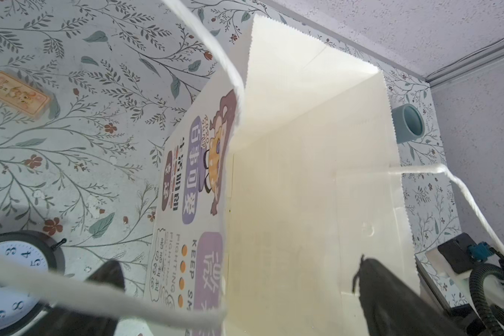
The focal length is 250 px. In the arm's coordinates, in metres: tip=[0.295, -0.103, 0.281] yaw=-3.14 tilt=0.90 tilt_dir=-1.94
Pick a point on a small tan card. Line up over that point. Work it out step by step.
Small tan card: at (16, 93)
Where the gripper would land: (203, 261)
Error right in the image ~ -0.176 m
Error up in the image ~ 0.159 m
Image right, in the arm's axes = (cos(yaw), sin(yaw)) = (cos(-3.14), sin(-3.14)) = (-1.000, -0.002)
Image up, in the arm's axes = (-sin(yaw), cos(yaw)) = (0.002, -1.000)
Move = error right * image right + error up * image up = -0.176 * (-1.000, -0.002) + 0.159 * (0.002, -1.000) = (0.176, -0.159) m
Goal = tip + move = (0.295, -0.103) + (0.176, -0.159) = (0.471, -0.262) m
Length of the move = sqrt(0.176**2 + (-0.159)**2) = 0.237 m
Lined up to begin with (within 0.02 m)? 0.237 >= 0.02, so no
